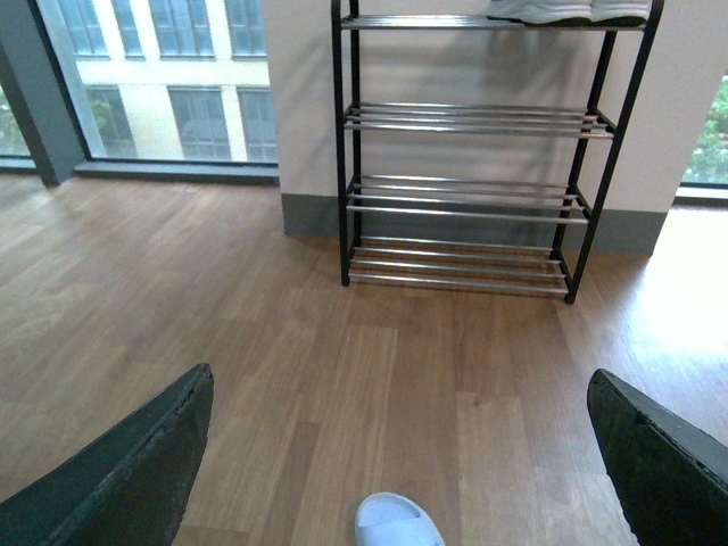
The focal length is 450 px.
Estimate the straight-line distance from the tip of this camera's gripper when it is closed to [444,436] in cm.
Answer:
64.6

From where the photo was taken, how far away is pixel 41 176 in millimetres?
1603

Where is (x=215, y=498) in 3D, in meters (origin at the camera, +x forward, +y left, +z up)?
(0.617, 0.204, -0.303)

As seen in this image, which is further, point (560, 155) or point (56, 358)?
point (560, 155)

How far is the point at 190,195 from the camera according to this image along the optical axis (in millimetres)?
1481

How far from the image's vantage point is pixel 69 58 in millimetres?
1552

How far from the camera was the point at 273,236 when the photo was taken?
124.7 cm

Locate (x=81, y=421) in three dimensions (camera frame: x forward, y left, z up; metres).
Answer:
(0.727, 0.459, -0.232)

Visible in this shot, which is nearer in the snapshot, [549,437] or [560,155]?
[549,437]

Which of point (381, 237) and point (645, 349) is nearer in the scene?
point (645, 349)

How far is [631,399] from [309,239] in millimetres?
1166

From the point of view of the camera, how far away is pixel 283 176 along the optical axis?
1.193m

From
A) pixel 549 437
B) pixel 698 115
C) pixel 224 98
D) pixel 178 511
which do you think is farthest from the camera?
pixel 224 98

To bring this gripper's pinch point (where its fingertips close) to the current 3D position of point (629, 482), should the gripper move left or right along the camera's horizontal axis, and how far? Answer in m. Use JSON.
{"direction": "right", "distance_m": 0.040}

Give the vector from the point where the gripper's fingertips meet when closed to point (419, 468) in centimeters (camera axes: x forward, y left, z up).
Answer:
(55.3, -7.1, -25.2)

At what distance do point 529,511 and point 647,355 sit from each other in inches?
16.70

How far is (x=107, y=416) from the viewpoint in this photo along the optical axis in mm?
736

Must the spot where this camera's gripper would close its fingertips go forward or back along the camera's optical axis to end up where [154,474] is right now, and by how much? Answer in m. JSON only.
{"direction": "back", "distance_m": 0.026}

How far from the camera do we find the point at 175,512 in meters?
0.084

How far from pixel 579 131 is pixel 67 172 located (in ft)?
5.487

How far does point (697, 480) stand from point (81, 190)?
179.5cm

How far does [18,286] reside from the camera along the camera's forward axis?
1043mm

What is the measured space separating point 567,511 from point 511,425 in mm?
143

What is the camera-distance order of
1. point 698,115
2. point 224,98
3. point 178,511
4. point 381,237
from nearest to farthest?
point 178,511 < point 698,115 < point 381,237 < point 224,98

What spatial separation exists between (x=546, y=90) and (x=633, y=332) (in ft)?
1.772

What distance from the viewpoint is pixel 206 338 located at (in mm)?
889

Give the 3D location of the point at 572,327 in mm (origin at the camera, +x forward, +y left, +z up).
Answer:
(910, -420, -98)
